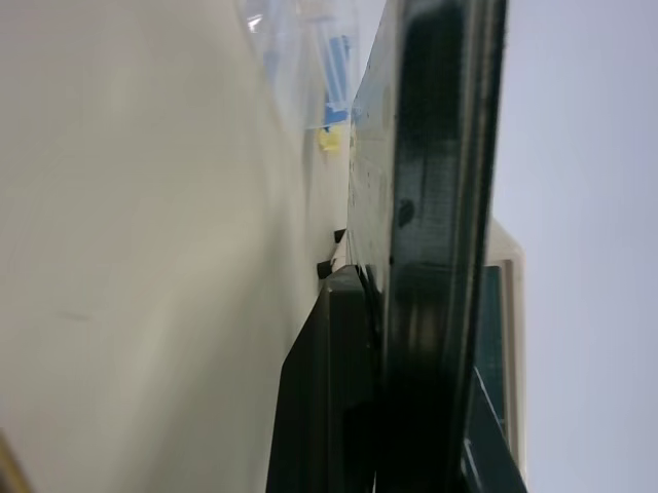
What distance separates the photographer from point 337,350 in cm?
6.5

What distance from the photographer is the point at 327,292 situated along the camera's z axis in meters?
0.076

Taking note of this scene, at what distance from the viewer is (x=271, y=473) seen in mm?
58

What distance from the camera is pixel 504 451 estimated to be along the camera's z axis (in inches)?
2.47

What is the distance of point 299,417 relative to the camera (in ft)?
0.200

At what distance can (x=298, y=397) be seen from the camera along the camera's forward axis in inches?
2.46
